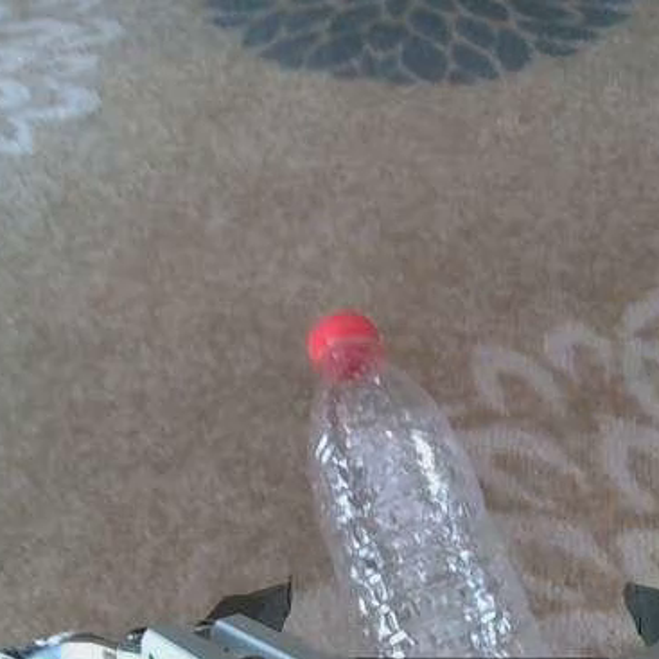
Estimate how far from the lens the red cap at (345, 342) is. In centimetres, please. 30.1 cm
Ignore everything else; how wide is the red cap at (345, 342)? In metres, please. 0.032 m
